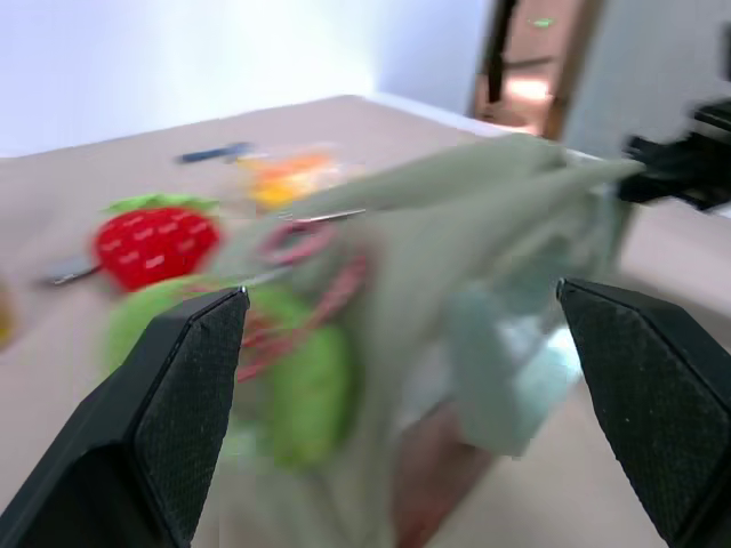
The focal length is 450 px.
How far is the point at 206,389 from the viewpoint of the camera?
0.08 meters

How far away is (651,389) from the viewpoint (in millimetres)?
71

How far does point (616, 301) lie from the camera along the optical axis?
0.08m

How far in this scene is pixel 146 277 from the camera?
314 mm

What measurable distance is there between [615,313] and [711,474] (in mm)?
29

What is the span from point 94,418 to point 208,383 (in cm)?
2.2

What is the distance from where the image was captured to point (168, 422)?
0.209 feet

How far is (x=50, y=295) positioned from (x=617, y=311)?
0.38 m

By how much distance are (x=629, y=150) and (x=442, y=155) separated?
166 mm

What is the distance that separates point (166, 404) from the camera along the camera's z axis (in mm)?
63

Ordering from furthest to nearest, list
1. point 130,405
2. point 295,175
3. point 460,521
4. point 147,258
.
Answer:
point 295,175, point 147,258, point 460,521, point 130,405

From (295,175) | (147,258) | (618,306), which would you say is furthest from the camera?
(295,175)

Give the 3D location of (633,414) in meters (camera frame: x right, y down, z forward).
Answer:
(0.045, 0.024, 0.075)

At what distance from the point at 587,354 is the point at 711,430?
0.102 ft

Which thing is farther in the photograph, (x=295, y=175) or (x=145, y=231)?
(x=295, y=175)

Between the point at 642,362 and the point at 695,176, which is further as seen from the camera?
the point at 695,176

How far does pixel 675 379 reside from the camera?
0.07 meters

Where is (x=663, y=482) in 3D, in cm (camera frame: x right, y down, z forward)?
(4.5, 3.2, 6.8)

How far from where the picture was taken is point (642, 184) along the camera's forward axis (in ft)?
0.88

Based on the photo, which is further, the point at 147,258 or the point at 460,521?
the point at 147,258

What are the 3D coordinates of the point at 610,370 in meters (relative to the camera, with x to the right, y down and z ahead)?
(0.045, 0.018, 0.083)

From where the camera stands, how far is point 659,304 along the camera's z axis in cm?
7.7
